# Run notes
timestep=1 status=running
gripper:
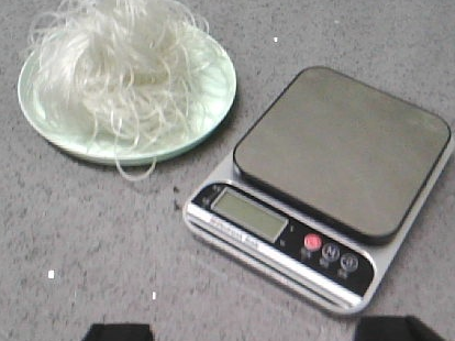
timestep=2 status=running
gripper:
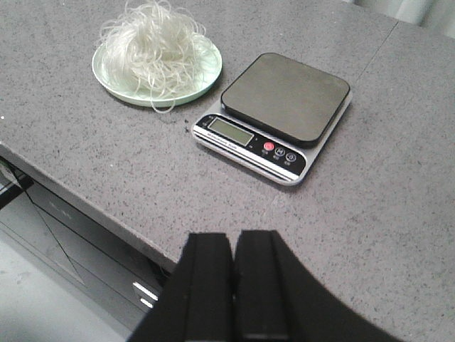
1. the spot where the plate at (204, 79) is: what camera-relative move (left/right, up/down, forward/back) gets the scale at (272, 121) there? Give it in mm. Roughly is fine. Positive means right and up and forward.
(-86, 66, 71)
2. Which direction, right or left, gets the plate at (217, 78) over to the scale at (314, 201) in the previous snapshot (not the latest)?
right
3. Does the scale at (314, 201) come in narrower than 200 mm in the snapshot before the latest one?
yes
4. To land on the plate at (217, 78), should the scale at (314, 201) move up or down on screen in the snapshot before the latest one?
up
